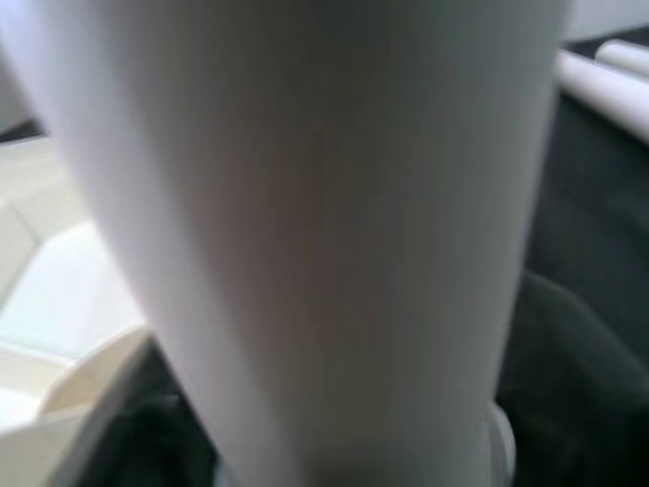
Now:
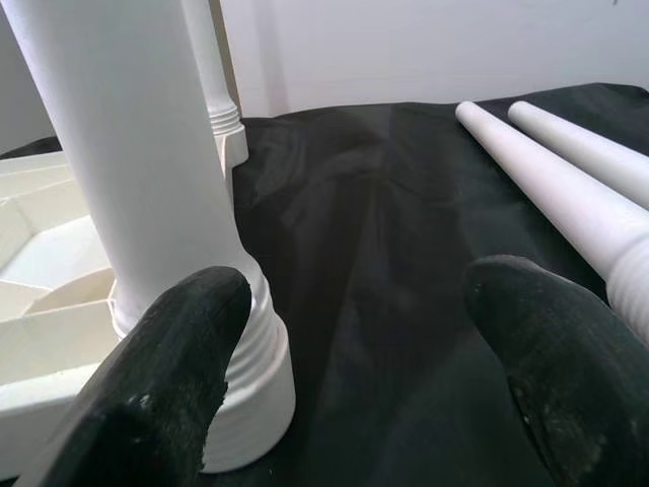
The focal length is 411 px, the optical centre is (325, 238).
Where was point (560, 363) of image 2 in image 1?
on the gripper
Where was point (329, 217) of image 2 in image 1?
hidden
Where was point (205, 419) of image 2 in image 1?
on the gripper
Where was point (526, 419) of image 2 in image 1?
on the gripper
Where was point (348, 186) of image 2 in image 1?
hidden
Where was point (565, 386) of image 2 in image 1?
on the gripper
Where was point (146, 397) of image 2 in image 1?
on the gripper
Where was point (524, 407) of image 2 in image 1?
on the gripper
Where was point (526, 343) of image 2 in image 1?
on the gripper
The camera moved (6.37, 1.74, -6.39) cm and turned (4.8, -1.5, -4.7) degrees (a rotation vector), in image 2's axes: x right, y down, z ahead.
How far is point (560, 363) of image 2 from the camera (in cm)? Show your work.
Match in image 1: it moves with the camera, so can't triangulate
Depth by eye ≈ 6.6 cm
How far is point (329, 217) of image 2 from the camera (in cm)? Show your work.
Match in image 1: hidden, so can't triangulate
Depth by eye ≈ 35.0 cm
